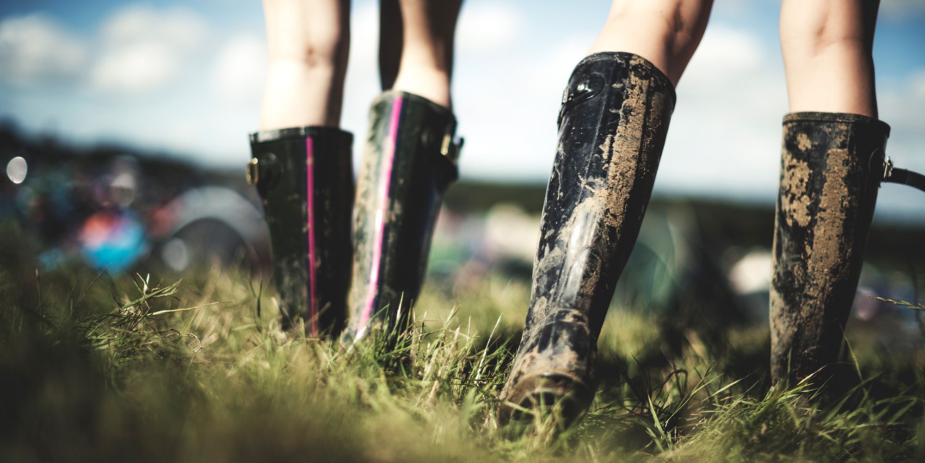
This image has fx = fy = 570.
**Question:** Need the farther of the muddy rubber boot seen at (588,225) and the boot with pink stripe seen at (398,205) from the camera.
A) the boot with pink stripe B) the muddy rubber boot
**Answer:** A

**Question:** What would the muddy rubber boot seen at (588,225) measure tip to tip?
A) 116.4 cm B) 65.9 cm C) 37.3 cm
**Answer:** C

